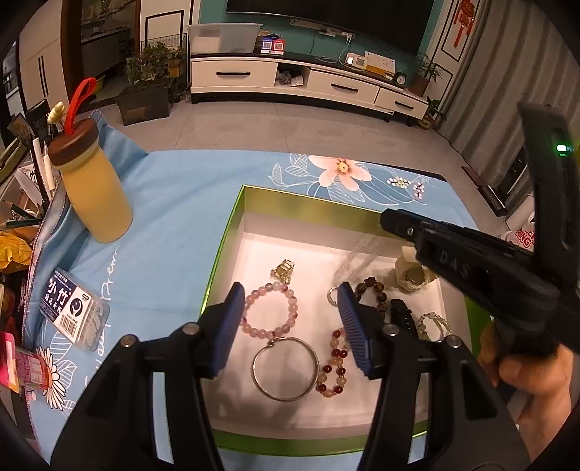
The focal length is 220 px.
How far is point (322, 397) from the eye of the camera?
156 millimetres

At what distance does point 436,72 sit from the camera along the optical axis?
1.452m

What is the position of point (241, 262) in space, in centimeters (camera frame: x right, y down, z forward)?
(-5.0, 3.4, 22.5)

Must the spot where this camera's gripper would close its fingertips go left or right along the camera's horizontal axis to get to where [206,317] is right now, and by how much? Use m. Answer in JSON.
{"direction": "left", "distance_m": 0.034}

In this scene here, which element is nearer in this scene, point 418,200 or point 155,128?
point 418,200

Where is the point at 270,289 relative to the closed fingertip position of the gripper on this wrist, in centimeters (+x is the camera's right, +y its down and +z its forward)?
(-1.8, 2.4, 8.1)

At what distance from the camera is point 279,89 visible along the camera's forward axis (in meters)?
1.382

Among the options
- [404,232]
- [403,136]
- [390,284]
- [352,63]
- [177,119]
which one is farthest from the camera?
[403,136]

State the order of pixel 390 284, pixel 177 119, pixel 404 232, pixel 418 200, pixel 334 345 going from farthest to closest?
1. pixel 177 119
2. pixel 418 200
3. pixel 390 284
4. pixel 334 345
5. pixel 404 232

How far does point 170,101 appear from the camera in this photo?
120.1 centimetres

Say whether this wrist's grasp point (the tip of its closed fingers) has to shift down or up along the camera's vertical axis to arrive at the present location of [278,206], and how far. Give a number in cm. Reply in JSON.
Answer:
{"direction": "up", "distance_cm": 5.6}

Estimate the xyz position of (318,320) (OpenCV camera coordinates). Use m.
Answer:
(0.028, 0.088, 0.203)

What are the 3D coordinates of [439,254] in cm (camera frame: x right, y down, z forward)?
(6.9, 1.1, 8.5)

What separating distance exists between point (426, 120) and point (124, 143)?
8.406 ft

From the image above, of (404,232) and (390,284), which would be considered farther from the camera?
(390,284)

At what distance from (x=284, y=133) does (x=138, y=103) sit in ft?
3.343

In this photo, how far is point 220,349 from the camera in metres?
0.071

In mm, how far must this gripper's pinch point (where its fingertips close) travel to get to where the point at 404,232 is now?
94

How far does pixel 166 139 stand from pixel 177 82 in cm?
62.4

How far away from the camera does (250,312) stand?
19.6 cm

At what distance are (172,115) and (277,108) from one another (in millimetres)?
747

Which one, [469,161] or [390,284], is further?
[469,161]

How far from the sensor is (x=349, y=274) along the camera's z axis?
0.785 feet

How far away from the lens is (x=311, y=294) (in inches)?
8.58

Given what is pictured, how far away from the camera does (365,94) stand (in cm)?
147.2

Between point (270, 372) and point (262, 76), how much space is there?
1628 mm

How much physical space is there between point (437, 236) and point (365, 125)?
177.1 cm
